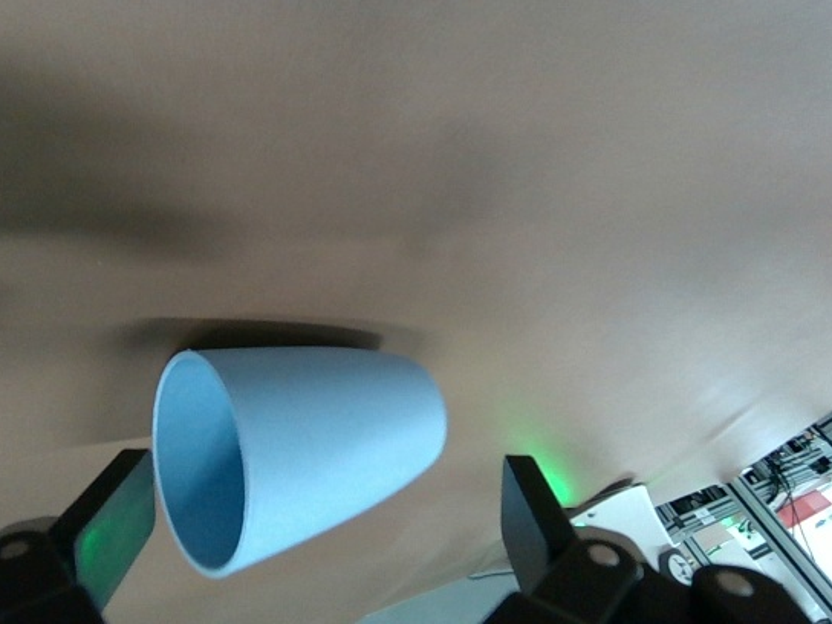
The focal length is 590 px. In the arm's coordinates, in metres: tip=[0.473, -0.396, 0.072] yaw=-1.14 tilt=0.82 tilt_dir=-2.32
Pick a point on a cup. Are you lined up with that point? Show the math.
Cup: at (292, 455)
Spot straight below the gripper: (249, 287)
Gap right in the image ~ -0.005 m, after correcting for the viewing angle (in raw pixels, the point is right of the landing spot)
Gap up in the image ~ -0.012 m
Image right, in the arm's axes = (cos(yaw), sin(yaw)) = (cos(-1.14), sin(-1.14)) = (0.418, -0.909)
Image up, in the arm's axes = (-sin(yaw), cos(yaw)) = (0.909, 0.418)
Move = gap right * image right + gap up * image up = -0.005 * (0.418, -0.909) + (-0.012) * (0.909, 0.418) = (-0.013, 0.000) m
Target = tip + move = (0.473, -0.396) + (-0.013, 0.000) = (0.460, -0.396) m
Distance to move = sqrt((-0.013)**2 + 0.000**2) = 0.013 m
Lined up (within 0.02 m)? 0.013 < 0.02, so yes
